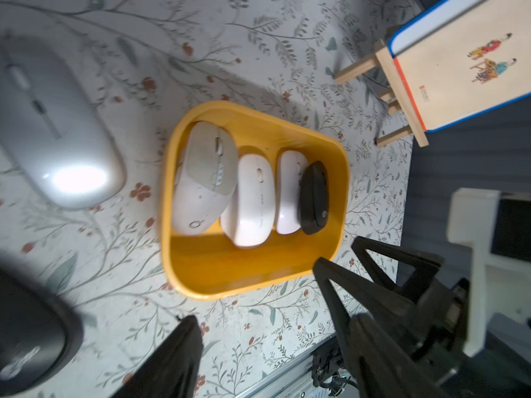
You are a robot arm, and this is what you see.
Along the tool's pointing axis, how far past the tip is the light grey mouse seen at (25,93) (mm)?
92 millimeters

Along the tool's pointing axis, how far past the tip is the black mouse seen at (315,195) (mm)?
193 millimeters

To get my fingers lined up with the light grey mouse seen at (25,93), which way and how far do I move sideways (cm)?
left by 15.7 centimeters

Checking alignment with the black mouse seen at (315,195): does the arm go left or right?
right

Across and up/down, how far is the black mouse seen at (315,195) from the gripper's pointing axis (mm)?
right by 54 millimeters and down by 37 millimeters

